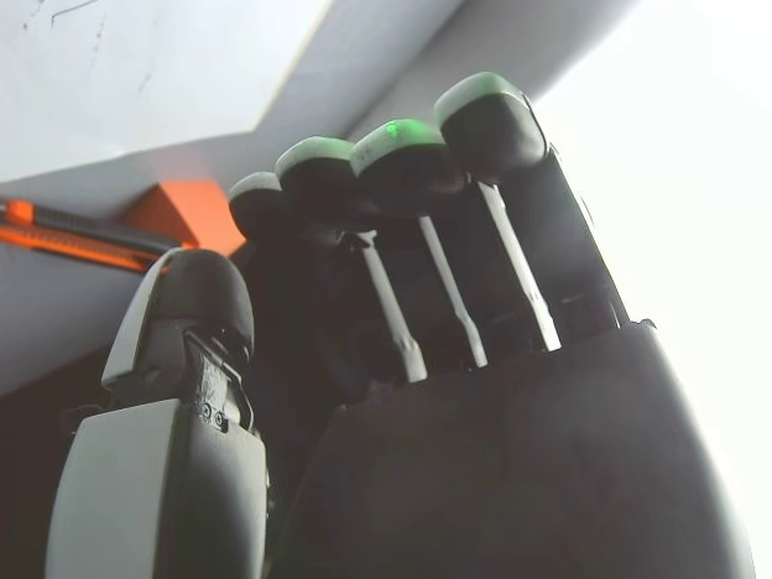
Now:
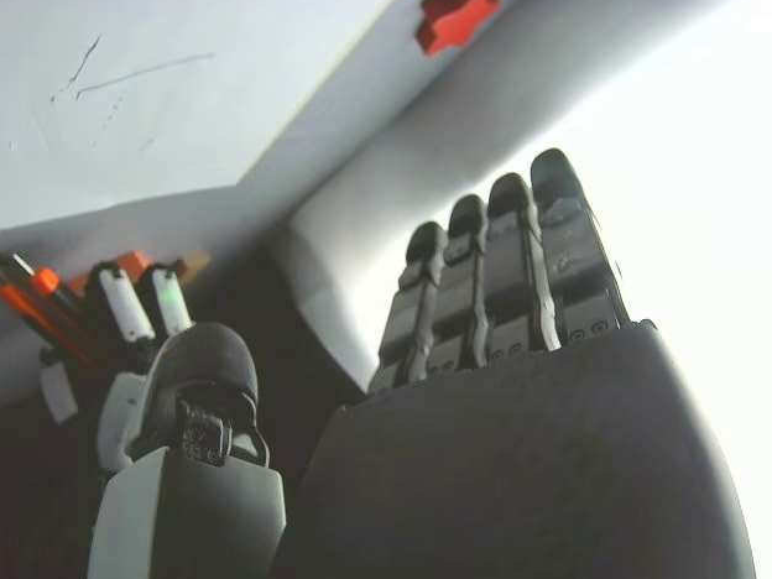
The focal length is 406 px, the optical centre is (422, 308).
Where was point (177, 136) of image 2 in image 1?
[177, 71]
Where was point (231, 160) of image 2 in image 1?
[244, 100]
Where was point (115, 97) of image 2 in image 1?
[95, 21]
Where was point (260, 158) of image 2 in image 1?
[276, 98]
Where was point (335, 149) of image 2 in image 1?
[360, 86]
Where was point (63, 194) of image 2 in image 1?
[67, 142]
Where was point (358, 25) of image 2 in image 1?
out of view
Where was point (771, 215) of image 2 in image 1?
out of view
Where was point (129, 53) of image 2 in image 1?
out of view
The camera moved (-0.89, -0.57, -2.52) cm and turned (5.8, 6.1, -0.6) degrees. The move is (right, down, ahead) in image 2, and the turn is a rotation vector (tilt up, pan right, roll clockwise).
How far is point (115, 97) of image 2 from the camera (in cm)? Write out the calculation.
Match in image 1: (95, 21)
Lens distortion: too large to triangulate
Depth ≈ 17.7 cm
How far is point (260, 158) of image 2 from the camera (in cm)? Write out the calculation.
Match in image 1: (276, 98)
Lens distortion: small
Corrected for the turn = (276, 98) rotated by (-5.8, -6.1, 0.6) degrees = (235, 138)
Parallax in x = 235 − 260 = -25 px
Pixels from centre = 235 − 422 = -187 px
Depth = (focal length × move right − pixels from centre × move ahead) ÷ parallax = (406 × (-0.89) − (-187) × (-2.52)) ÷ (-25) = (-361.34 − 471.24) ÷ (-25) = -832.58 ÷ (-25) = 33.3 cm
